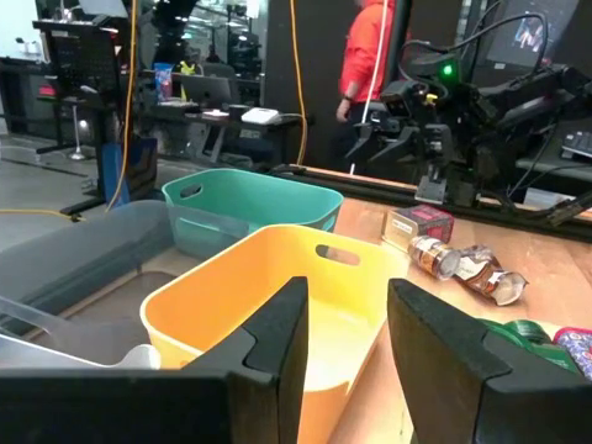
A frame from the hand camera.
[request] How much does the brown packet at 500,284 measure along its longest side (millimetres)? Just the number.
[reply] 84
